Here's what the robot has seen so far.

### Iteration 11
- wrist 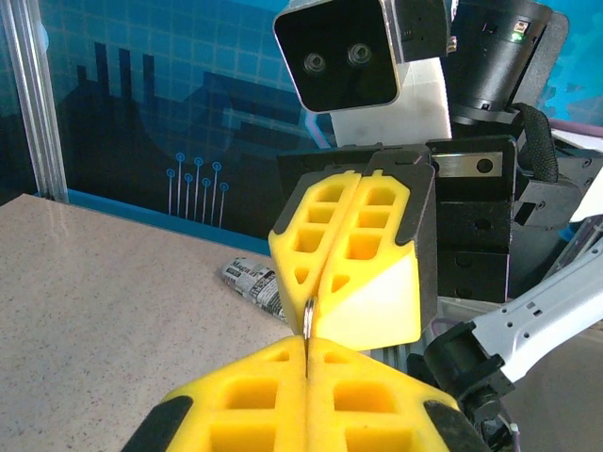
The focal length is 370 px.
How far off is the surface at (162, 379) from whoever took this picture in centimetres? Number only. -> 45.5
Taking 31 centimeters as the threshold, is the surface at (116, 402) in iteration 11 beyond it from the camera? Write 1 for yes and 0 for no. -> 1
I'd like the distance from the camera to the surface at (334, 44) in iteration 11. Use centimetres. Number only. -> 13.2

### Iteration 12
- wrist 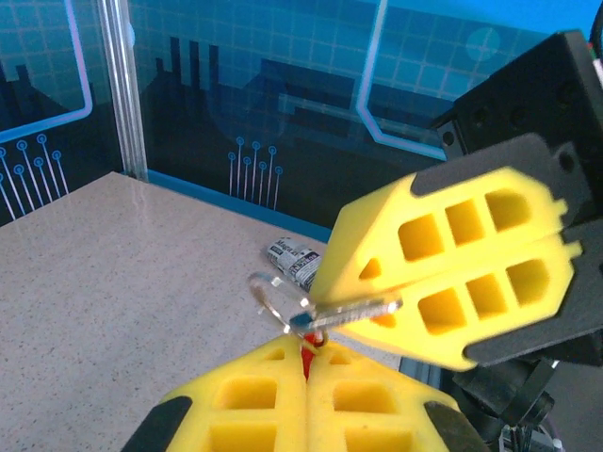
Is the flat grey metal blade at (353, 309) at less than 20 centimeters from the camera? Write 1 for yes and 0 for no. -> 1
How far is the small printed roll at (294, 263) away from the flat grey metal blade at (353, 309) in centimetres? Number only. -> 52.3
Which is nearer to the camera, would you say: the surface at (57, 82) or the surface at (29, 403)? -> surface at (29, 403)

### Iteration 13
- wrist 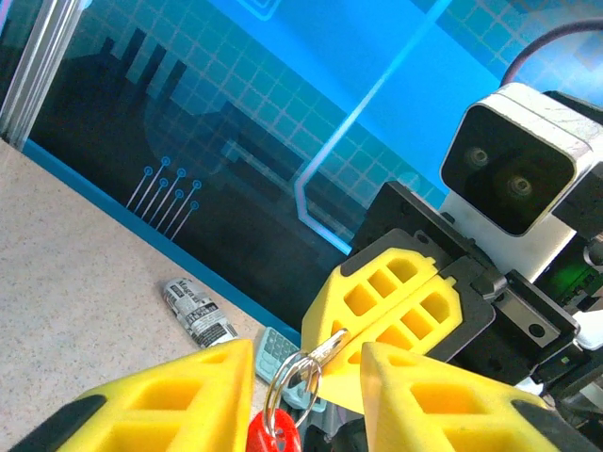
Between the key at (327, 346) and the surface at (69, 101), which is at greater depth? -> surface at (69, 101)
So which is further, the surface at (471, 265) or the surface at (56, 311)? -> surface at (56, 311)
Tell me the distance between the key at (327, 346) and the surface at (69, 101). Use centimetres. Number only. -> 77.1

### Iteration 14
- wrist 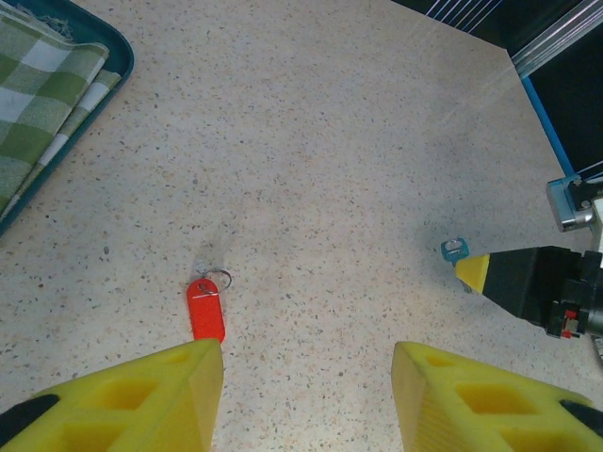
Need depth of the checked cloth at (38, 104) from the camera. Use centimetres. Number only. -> 24.4
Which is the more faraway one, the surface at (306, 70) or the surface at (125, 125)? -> surface at (306, 70)
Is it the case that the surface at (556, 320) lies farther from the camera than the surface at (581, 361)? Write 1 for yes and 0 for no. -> 0
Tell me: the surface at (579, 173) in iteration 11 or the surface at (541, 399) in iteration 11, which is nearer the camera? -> surface at (579, 173) in iteration 11
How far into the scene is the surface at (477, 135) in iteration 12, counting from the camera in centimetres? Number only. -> 13.2
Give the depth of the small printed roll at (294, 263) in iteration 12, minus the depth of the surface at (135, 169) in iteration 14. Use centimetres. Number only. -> 32.9
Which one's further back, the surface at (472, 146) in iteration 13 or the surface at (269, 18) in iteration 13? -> surface at (269, 18) in iteration 13
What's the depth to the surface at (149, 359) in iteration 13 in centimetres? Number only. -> 50.4
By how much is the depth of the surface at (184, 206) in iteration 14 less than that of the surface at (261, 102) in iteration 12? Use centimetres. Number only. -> 40.6
